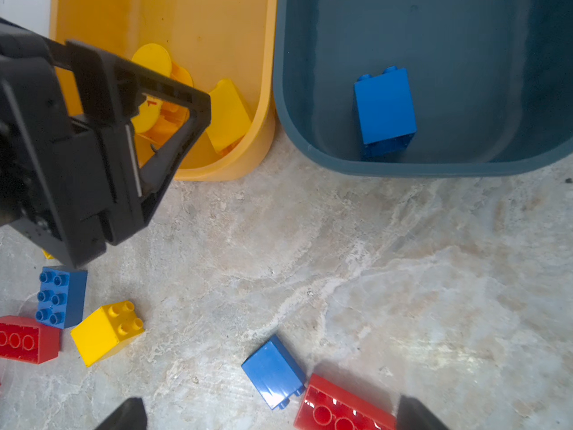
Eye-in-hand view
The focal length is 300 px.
The blue brick at column 60, row 293 stays put; if you carried the blue lego at column 384, row 94 there, would you move it right or left across the image? Answer: left
To get the long red lego at column 336, row 417 over to the yellow container at column 209, row 18, would it have to go right or left in the image? Answer: left
Direction in the image for moving the yellow container at column 209, row 18 to the blue lego at column 384, row 94? Answer up or down. Answer: down
